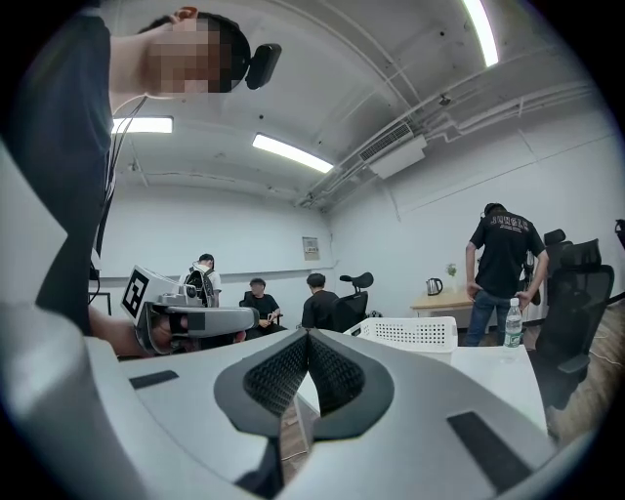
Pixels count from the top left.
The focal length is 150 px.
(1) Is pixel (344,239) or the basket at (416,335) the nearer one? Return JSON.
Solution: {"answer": "basket at (416,335)"}
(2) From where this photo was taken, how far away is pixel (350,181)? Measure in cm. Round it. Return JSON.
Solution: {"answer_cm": 325}
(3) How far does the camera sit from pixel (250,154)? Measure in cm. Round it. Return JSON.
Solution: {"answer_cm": 212}
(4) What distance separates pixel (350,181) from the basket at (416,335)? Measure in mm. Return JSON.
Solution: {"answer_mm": 3564}
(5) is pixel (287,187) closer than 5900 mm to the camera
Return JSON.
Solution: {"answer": true}
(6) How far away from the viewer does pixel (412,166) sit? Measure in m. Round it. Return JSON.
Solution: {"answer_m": 2.20}
